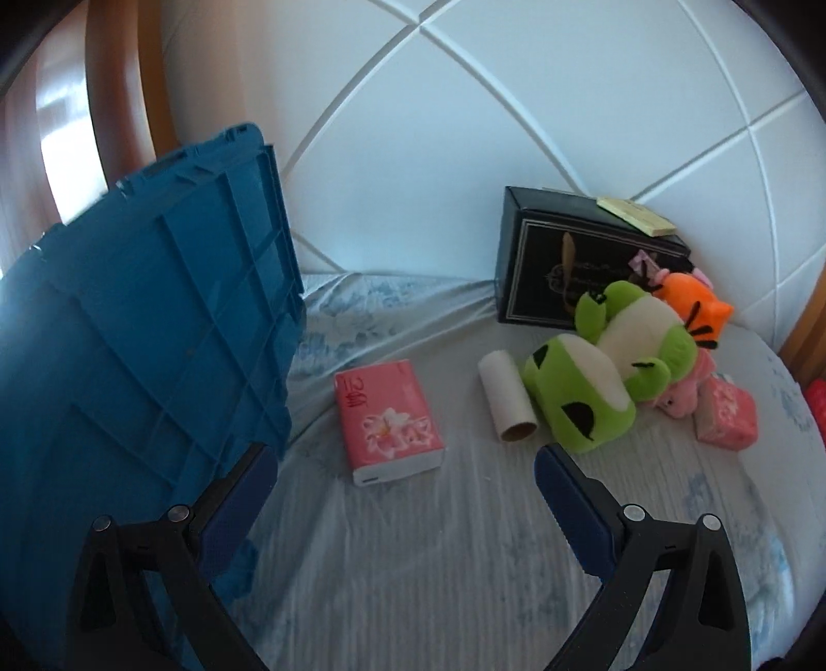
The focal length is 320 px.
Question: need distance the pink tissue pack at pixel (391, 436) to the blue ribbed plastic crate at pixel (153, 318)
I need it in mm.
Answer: 227mm

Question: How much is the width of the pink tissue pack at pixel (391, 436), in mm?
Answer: 87mm

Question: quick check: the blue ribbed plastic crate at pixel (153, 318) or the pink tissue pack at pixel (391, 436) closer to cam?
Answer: the blue ribbed plastic crate

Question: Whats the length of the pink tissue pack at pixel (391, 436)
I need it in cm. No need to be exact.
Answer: 12cm

